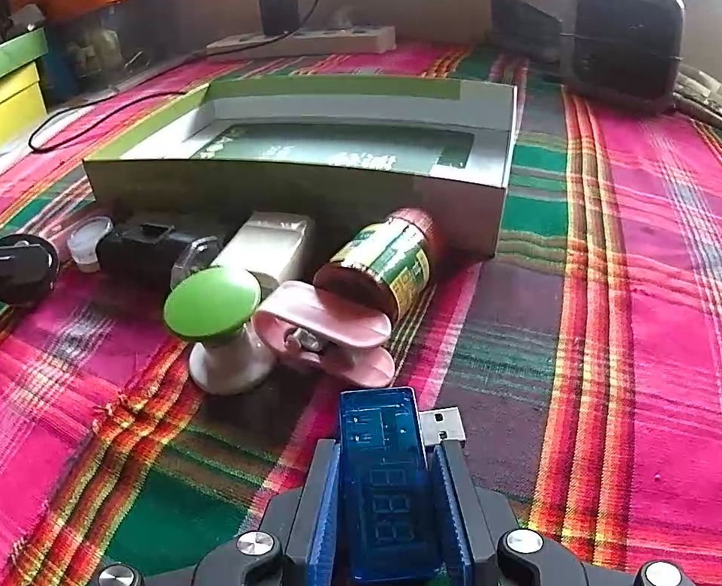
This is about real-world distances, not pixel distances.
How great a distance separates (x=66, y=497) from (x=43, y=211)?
25.0cm

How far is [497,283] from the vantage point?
0.185 m

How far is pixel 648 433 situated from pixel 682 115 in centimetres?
42.7

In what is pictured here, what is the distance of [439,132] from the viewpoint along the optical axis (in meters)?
0.297

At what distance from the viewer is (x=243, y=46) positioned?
55.4 cm

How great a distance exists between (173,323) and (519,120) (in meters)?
0.297

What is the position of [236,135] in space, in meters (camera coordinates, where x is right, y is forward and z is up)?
(-0.093, 0.324, 0.119)

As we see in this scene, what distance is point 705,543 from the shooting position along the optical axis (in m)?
0.094

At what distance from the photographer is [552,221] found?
216 millimetres

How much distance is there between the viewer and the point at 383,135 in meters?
0.297

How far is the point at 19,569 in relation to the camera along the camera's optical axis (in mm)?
100

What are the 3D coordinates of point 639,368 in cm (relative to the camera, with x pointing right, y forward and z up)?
(10.2, 14.6, -2.6)

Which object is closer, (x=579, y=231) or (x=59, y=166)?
(x=579, y=231)

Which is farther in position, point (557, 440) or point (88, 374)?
point (88, 374)

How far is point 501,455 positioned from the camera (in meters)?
0.127

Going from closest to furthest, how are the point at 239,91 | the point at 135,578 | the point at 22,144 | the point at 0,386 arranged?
the point at 135,578 → the point at 0,386 → the point at 239,91 → the point at 22,144

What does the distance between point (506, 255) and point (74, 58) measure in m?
0.752

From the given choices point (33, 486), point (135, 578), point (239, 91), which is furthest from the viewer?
point (239, 91)

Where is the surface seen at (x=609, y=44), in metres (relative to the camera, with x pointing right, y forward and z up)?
(0.224, 0.339, 0.238)

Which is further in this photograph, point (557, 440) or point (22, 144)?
point (22, 144)

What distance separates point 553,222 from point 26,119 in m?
0.685

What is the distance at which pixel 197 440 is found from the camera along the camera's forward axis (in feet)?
0.454

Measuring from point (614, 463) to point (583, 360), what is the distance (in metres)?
0.042
